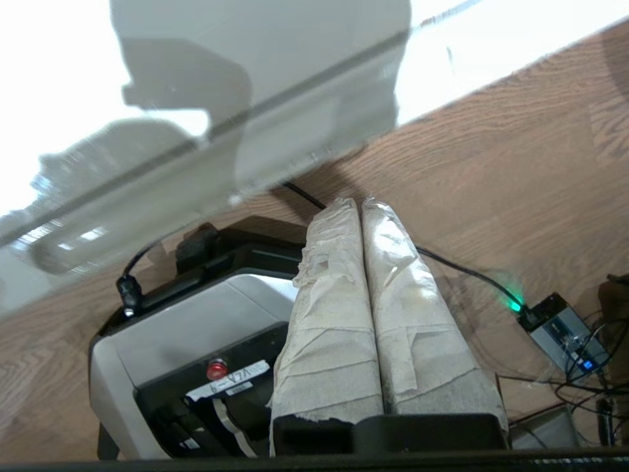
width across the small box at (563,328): 10 centimeters
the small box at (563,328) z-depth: 87 centimeters
